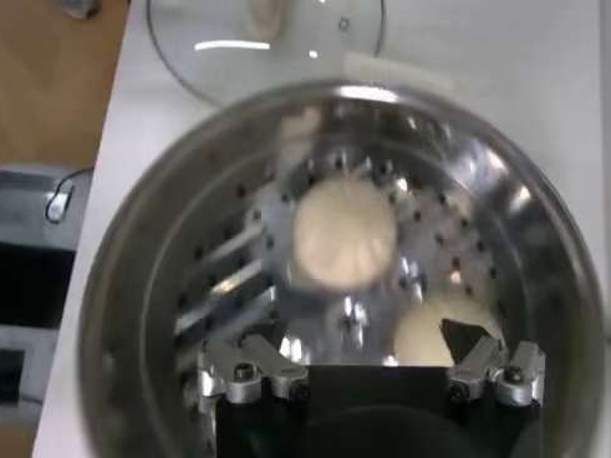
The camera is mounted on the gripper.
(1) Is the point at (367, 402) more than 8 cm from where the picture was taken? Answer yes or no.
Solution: Yes
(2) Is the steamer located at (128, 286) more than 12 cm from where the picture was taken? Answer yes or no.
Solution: Yes
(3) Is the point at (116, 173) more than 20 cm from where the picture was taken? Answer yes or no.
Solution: Yes
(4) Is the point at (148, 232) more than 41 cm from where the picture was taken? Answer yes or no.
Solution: No
